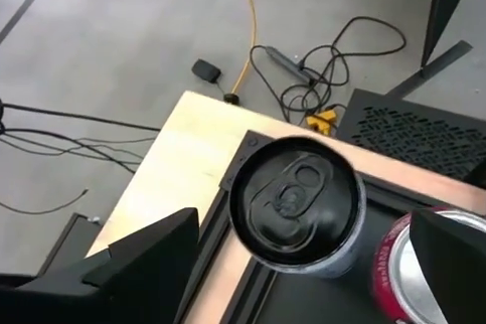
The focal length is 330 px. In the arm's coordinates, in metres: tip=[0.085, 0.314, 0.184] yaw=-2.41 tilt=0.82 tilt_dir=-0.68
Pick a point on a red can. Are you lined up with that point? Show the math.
Red can: pixel (412, 276)
Where the gripper would land, going straight down: (313, 247)
Offset right in the image ≈ 0.045 m
Offset up in the image ≈ -0.008 m
Image right, in the arm's axes = (cos(yaw), sin(yaw)) = (cos(-2.41), sin(-2.41)) = (-0.744, -0.668)
Image up, in the arm's axes = (-sin(yaw), cos(yaw)) = (0.668, -0.744)
Move = offset right × image right + offset up × image up = 0.045 × (-0.744, -0.668) + (-0.008) × (0.668, -0.744) = (-0.039, -0.024) m
Goal = tip + move = (0.085, 0.314) + (-0.039, -0.024) = (0.046, 0.290) m
Length of the move = √((-0.039)² + (-0.024)²) = 0.046 m
Lined up (within 0.02 m)? 0.046 ≥ 0.02, so no
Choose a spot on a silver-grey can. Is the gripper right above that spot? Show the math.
Silver-grey can: pixel (297, 210)
Where the gripper would land, going straight down: (313, 247)
Offset right in the image ≈ -0.006 m
Offset up in the image ≈ 0.016 m
Image right, in the arm's axes = (cos(yaw), sin(yaw)) = (cos(-2.41), sin(-2.41)) = (-0.744, -0.668)
Image up, in the arm's axes = (-sin(yaw), cos(yaw)) = (0.668, -0.744)
Move = offset right × image right + offset up × image up = -0.006 × (-0.744, -0.668) + 0.016 × (0.668, -0.744) = (0.015, -0.008) m
Goal = tip + move = (0.085, 0.314) + (0.015, -0.008) = (0.100, 0.306) m
Length of the move = √(0.015² + (-0.008)²) = 0.017 m
Lined up (within 0.02 m)? 0.017 < 0.02, so yes
